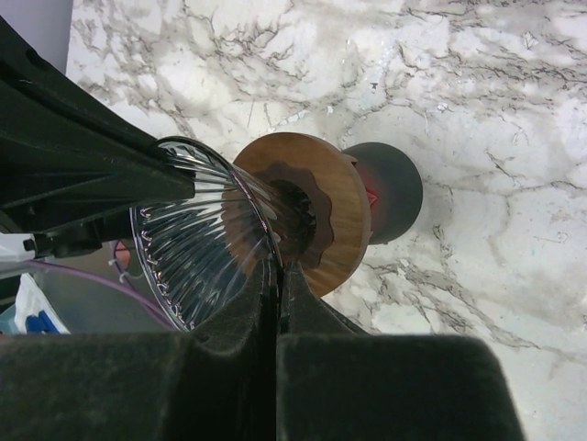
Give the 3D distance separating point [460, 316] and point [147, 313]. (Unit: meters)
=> It's about 0.451 meters.
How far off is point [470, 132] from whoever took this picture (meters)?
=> Depth: 0.278 meters.
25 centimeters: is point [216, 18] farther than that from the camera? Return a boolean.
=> True
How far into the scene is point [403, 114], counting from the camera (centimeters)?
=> Maybe 30.5 centimeters.
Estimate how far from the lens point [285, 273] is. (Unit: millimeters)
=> 125 millimeters.
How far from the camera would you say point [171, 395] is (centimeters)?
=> Somewhere near 3.2 centimeters.
